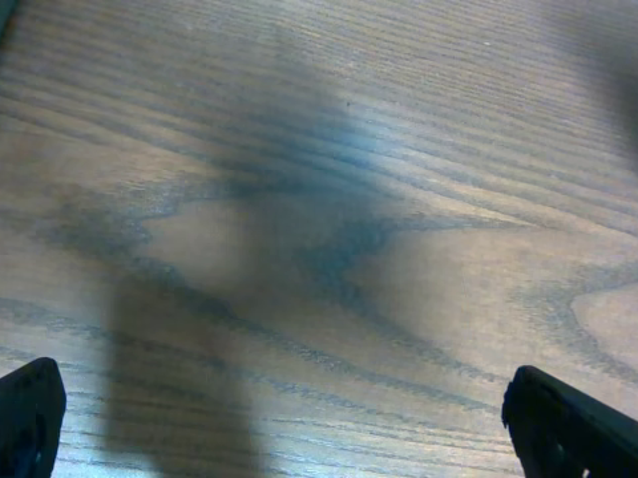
**Question:** I'd like the distance from the camera to the spot at (394, 233).
**Answer:** 19.3 centimetres

**Question:** How distant is the spot at (464, 71) from the spot at (396, 345)?
**Answer:** 14.1 centimetres

**Question:** what is distance of the spot at (339, 280) to the camera
**Answer:** 18.2 centimetres

**Question:** Which one is closer up, the spot at (464, 71) or the spot at (80, 259)?
**Answer:** The spot at (80, 259)

**Question:** Work out whether the spot at (565, 112) or the spot at (351, 449) is the more distant one.
**Answer:** The spot at (565, 112)

**Question:** Depth of the spot at (396, 345) from the viewer?
**Answer:** 18.2 centimetres

